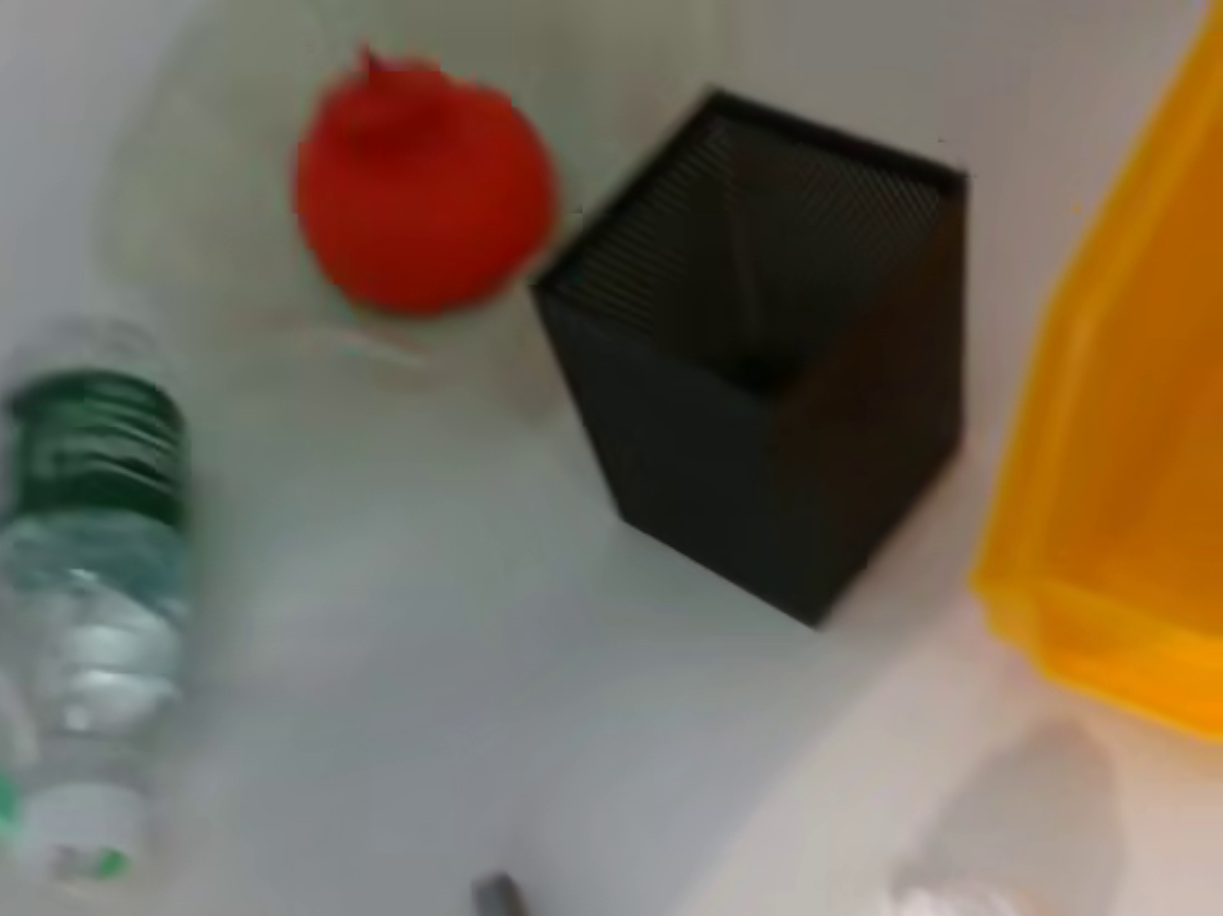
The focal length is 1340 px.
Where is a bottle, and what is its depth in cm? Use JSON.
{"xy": [83, 601], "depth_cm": 38.3}
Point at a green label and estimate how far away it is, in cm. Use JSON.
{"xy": [94, 439], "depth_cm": 40.5}
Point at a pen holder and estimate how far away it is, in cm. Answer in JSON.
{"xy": [750, 321], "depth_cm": 39.3}
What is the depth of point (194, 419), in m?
0.476
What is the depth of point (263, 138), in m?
0.509
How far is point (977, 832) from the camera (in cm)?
32.6
